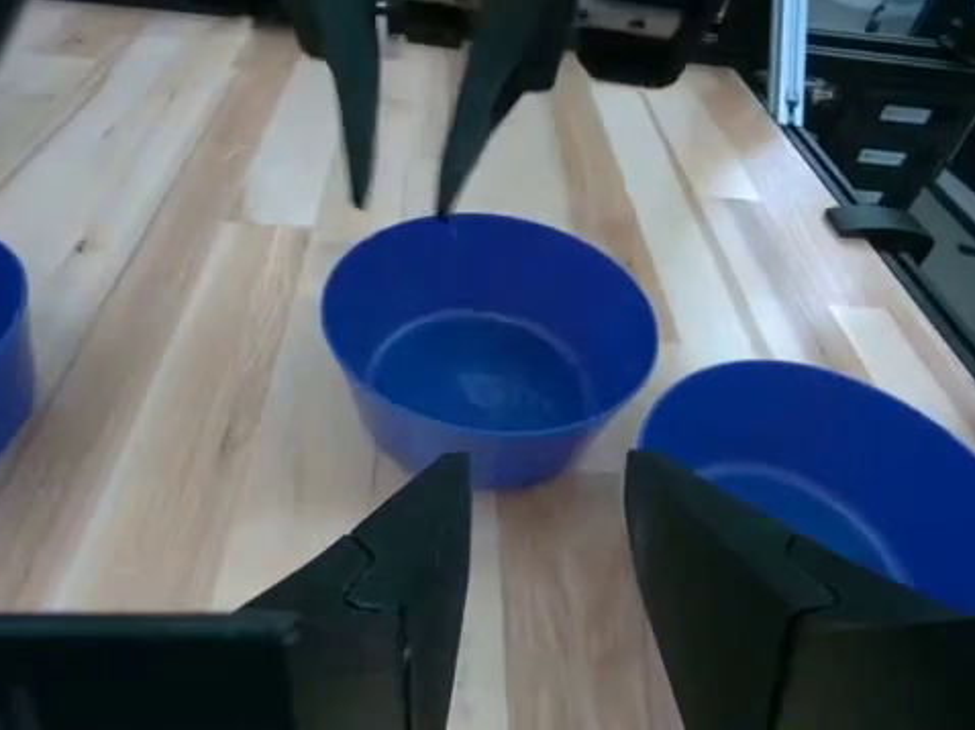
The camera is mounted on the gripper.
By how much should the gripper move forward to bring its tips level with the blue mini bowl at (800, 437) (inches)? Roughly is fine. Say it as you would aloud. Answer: five inches
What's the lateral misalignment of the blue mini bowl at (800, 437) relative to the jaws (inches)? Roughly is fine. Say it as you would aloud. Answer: right four inches
